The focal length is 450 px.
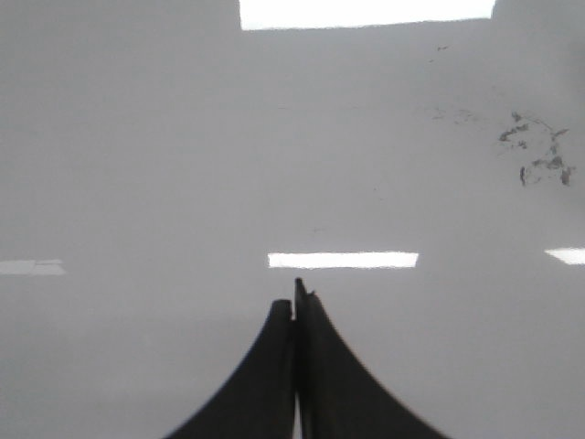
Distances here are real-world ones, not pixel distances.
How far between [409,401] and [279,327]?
25.7cm

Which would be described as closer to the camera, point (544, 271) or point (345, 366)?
point (345, 366)

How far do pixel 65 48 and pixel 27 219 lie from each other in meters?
0.14

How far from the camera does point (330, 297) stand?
0.33 metres

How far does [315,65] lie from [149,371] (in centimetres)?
26.4

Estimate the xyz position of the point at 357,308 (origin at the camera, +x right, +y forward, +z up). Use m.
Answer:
(0.045, 0.325, -0.072)

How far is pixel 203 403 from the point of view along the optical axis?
0.32 metres

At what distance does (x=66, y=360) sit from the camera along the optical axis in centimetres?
33.5

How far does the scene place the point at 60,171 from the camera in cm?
35.4

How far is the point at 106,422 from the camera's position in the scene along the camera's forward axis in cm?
32.5

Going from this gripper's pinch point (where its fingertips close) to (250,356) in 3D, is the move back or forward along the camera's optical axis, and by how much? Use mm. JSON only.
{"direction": "back", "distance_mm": 32}

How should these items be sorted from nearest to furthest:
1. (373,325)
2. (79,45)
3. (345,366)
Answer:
(345,366) < (373,325) < (79,45)

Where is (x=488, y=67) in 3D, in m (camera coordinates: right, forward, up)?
(0.150, 0.350, 0.111)

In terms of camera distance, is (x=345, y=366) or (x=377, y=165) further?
(x=377, y=165)

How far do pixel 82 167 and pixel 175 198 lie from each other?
78mm

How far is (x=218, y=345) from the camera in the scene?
0.33 metres

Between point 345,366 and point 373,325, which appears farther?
point 373,325

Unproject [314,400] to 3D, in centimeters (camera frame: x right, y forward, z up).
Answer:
(0.3, 7.1, -3.0)

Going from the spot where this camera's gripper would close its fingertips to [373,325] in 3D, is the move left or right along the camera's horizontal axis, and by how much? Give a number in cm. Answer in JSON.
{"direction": "right", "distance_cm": 5.5}

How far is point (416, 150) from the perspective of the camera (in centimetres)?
34.3

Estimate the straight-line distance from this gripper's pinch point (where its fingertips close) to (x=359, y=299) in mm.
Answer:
216

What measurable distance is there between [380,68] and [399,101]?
1.21 inches

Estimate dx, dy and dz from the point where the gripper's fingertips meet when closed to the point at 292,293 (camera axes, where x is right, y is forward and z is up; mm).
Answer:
(-3, 213, -30)

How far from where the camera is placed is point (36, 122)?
358 mm

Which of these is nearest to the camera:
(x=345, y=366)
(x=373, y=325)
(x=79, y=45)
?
(x=345, y=366)

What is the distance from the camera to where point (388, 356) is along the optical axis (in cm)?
31.8

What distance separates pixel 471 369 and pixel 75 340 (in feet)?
0.94
